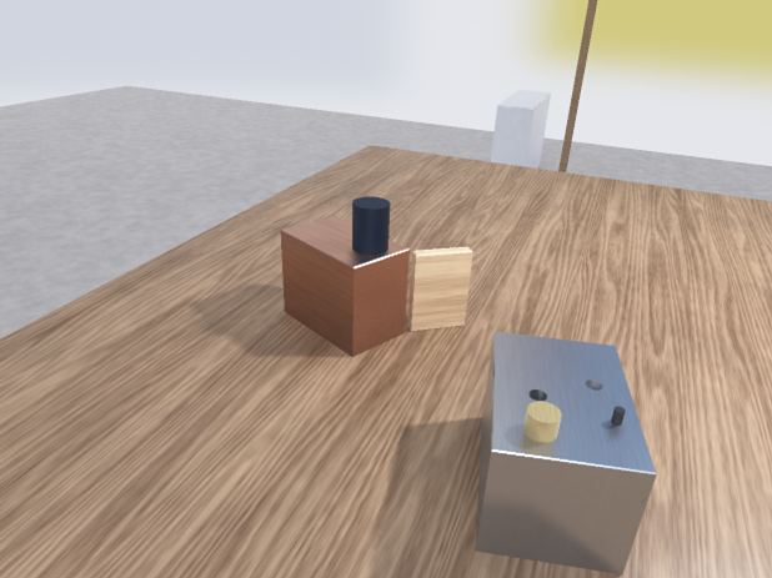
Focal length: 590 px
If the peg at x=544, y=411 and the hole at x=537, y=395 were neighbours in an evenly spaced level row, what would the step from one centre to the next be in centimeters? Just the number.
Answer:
2.6
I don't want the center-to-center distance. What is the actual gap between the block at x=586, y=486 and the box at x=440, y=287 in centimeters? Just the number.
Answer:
10.3
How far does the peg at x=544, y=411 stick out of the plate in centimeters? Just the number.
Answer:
1.1
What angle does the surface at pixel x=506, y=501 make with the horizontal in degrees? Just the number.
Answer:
90
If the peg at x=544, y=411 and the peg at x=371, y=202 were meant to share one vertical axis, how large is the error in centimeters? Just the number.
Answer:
19.2
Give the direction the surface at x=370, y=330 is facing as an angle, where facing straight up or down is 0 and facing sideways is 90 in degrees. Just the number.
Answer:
90
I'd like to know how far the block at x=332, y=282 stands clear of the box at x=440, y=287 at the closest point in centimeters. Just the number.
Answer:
0.5
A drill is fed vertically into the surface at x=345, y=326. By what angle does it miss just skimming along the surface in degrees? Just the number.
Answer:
0
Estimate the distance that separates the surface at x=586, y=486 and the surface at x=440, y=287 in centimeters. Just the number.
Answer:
20.8
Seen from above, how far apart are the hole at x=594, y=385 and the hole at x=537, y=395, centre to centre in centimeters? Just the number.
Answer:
3.1
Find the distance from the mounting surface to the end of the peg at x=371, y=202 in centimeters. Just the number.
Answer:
3.2
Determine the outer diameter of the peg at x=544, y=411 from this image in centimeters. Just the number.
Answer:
1.4
